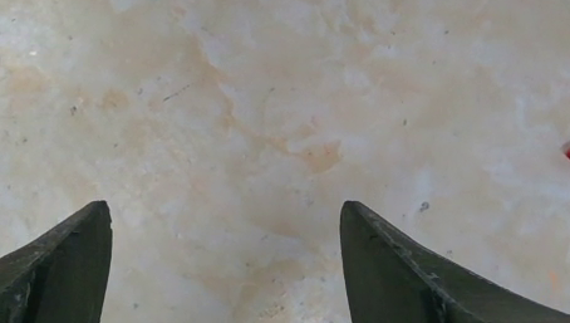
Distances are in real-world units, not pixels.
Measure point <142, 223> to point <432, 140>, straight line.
~6.1 inches.
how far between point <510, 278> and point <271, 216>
~4.9 inches.
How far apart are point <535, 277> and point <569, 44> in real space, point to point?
~4.9 inches.
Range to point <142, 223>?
~10.7 inches.
